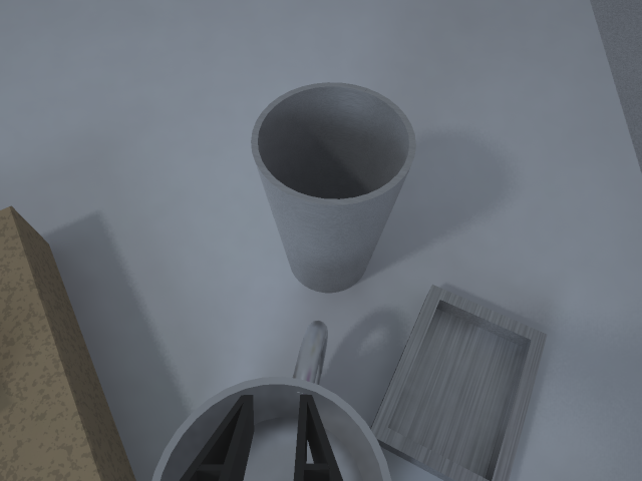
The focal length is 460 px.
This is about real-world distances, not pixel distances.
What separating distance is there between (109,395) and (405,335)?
17.1cm

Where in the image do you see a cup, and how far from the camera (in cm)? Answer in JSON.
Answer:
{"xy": [332, 163], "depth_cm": 26.4}

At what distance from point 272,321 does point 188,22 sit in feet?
1.014

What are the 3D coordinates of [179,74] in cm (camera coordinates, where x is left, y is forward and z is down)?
(12.1, 39.0, -14.1)

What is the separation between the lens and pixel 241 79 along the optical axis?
0.388 metres

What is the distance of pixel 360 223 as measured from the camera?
8.13 inches

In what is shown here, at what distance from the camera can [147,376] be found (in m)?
0.259

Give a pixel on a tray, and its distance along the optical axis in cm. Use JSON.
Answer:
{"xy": [460, 390], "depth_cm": 25.3}

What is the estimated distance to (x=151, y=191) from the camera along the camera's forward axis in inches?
12.83

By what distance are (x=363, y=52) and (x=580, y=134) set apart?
0.628 feet

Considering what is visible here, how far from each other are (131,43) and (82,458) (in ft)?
1.154

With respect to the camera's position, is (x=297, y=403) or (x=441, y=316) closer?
(x=297, y=403)

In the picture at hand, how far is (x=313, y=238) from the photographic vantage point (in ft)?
0.716

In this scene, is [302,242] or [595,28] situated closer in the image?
[302,242]

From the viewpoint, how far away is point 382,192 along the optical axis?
0.623 ft

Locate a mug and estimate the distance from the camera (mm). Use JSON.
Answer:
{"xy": [282, 424], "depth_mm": 243}

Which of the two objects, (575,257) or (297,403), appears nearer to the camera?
(297,403)

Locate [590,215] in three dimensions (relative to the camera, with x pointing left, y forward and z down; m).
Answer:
(-0.187, 0.318, -0.017)

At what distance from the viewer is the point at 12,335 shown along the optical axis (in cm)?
22.4

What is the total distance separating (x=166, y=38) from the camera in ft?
1.363
